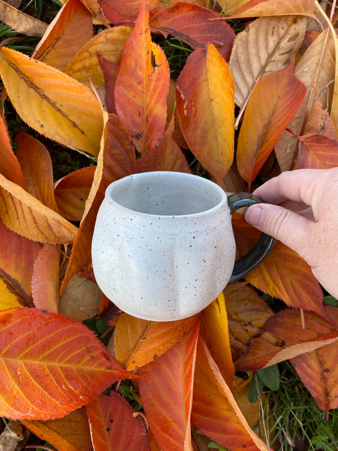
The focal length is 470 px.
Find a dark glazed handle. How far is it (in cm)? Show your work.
Pixel: (258, 247)
Opposite edges: (245, 192), (252, 270)
Span in pixels = √((252 − 245)² + (270 − 192)²) = 78 px
Actual span ≈ 5.6 cm
Distance from the camera = focal length × actual span / span in pixels = 470 × 5.6 / 78 = 33.7 cm
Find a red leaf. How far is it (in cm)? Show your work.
Pixel: (267, 118)
Opposite edges: (241, 175), (293, 60)
Span in pixels = √((293 − 241)² + (175 − 60)²) = 126 px
Actual span ≈ 9.7 cm
Distance from the camera = focal length × actual span / span in pixels = 470 × 9.7 / 126 = 36.2 cm
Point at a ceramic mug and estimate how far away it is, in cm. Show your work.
Pixel: (168, 244)
Opposite edges: (92, 258), (274, 239)
Span in pixels = √((274 − 92)² + (258 − 239)²) = 183 px
Actual span ≈ 11.3 cm
Distance from the camera = focal length × actual span / span in pixels = 470 × 11.3 / 183 = 29.0 cm
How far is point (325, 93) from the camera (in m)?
0.381
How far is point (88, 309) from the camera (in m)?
0.363
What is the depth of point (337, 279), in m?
0.294
